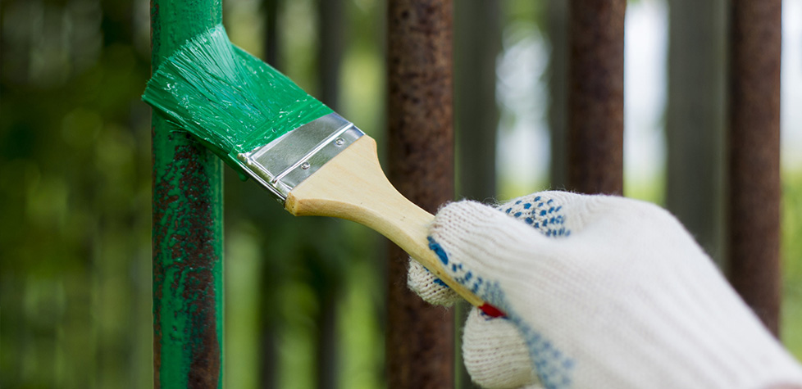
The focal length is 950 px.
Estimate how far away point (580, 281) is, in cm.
35.9
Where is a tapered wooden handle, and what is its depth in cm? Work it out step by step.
Location: (370, 205)
Opposite edges: (319, 169), (483, 302)
Size in pixels = √((483 − 319)² + (302 − 169)²) = 211 px
Actual size ≈ 9.5 cm
Distance = focal length × actual size ÷ size in pixels = 950 × 9.5 ÷ 211 = 42.8 cm
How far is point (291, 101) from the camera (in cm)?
45.3
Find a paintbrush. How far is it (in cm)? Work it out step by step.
Location: (288, 143)
Opposite edges: (170, 57), (497, 310)
Size in pixels = √((497 − 170)² + (310 − 57)²) = 413 px
Actual size ≈ 19.2 cm
Distance = focal length × actual size ÷ size in pixels = 950 × 19.2 ÷ 413 = 44.2 cm
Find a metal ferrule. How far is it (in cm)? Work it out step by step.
Location: (299, 154)
Opposite edges: (252, 177), (355, 126)
Size in pixels = √((355 − 252)² + (177 − 126)²) = 115 px
Actual size ≈ 5.3 cm
Distance = focal length × actual size ÷ size in pixels = 950 × 5.3 ÷ 115 = 43.8 cm
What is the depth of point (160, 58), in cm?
45.6
